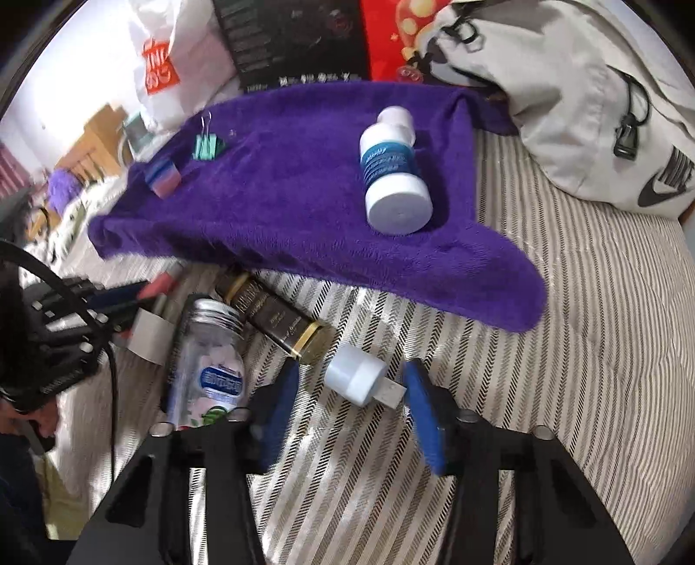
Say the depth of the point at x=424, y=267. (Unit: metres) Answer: 0.107 meters.
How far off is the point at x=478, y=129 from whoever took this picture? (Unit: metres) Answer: 0.205 meters.
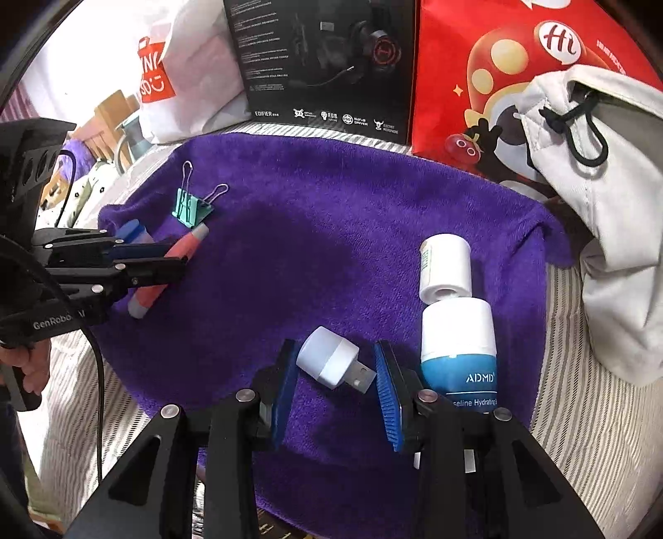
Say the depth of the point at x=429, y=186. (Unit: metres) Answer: 0.157 meters.
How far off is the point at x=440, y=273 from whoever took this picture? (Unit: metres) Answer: 0.119 meters.
